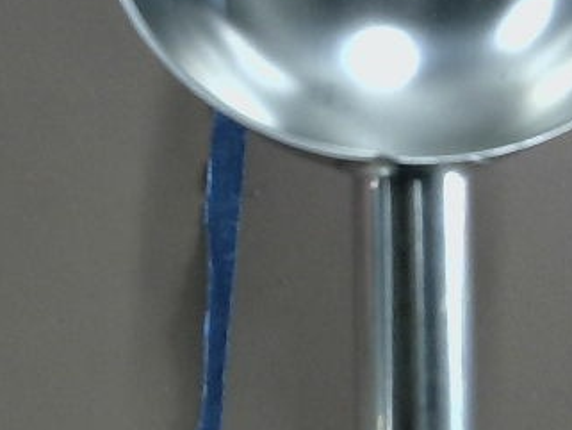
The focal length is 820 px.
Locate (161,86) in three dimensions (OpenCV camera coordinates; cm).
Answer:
(-3.5, -3.6, 23.4)

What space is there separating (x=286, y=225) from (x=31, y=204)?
0.073m

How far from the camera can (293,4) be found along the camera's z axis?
0.129 meters

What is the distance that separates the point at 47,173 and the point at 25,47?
37 millimetres

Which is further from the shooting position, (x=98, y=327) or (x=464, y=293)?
(x=98, y=327)

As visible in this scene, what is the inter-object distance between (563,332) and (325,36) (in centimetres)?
13.1

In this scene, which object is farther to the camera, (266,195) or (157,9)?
(266,195)

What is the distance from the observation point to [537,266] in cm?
22.2

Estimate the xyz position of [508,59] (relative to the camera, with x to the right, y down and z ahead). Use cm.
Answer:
(3.4, -2.4, 12.3)

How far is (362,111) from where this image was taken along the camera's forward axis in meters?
0.124

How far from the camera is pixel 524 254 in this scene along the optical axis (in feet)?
0.730

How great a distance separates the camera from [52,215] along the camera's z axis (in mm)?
237

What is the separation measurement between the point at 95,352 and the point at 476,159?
0.155 meters

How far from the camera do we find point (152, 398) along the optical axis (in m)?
0.234

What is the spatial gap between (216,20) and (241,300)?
0.118 m

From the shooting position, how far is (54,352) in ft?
0.779

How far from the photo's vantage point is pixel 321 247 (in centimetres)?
22.8

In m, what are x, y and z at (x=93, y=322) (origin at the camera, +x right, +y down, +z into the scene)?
(-0.054, 0.030, 0.236)

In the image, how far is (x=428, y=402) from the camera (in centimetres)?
11.3

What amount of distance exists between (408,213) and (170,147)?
5.17 inches

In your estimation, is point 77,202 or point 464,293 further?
point 77,202
